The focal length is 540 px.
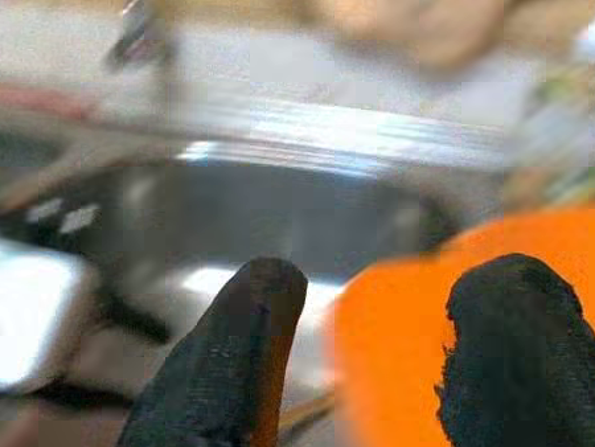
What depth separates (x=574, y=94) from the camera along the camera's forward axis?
15.38 inches

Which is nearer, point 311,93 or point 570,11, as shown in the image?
point 570,11

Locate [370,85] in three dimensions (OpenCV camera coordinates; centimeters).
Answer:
(7.7, -14.5, 55.5)

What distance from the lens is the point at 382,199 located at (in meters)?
0.492

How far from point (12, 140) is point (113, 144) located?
0.123 m

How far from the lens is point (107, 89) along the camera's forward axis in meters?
0.630

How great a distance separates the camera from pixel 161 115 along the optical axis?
0.596m

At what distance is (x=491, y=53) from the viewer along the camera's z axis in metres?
0.511

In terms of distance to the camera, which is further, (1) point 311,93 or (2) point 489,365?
(1) point 311,93

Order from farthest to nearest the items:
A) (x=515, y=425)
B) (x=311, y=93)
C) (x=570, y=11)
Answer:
(x=311, y=93), (x=570, y=11), (x=515, y=425)

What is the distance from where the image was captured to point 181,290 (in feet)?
1.809

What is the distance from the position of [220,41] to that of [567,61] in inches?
13.91

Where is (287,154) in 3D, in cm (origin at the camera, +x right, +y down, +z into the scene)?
(-0.9, -6.8, 52.7)

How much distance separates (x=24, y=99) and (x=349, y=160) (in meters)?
0.390

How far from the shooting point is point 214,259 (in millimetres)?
558

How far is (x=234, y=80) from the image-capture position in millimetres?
594

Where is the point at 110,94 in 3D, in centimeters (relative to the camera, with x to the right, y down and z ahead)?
(-21.4, -14.7, 62.4)

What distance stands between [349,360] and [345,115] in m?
0.392

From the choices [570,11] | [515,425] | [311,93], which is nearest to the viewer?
[515,425]

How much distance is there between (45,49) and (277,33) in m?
0.284

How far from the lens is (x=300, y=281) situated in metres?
0.100

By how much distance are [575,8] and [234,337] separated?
539 mm

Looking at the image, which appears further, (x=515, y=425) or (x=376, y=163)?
(x=376, y=163)
